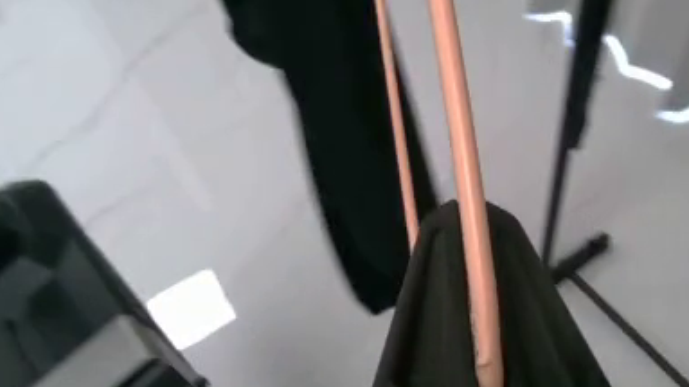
**Question:** Is the spot at 204,8 more distant from the camera than 80cm?
**Answer:** Yep.

**Question:** distance camera the spot at 60,63
**Answer:** 194cm or so.

**Question:** hey which is further back, the spot at 632,333 or the spot at 407,49
**Answer:** The spot at 407,49 is further away.

